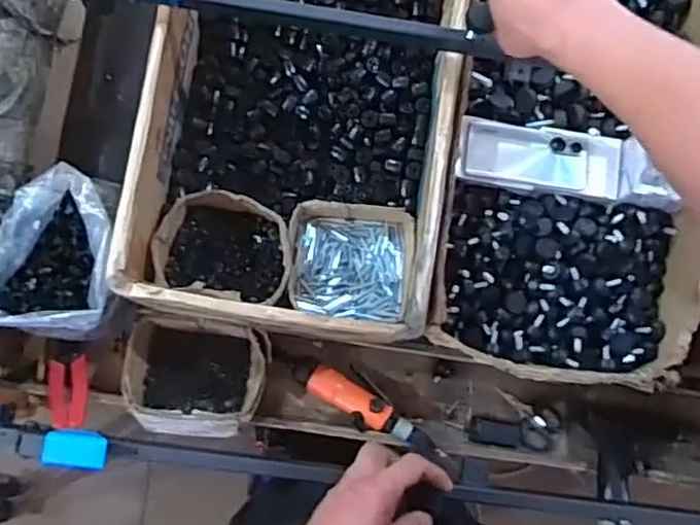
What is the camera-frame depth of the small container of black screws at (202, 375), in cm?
84.3
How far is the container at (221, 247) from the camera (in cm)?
83.0
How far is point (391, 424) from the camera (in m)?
0.849
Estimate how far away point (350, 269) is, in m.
0.801
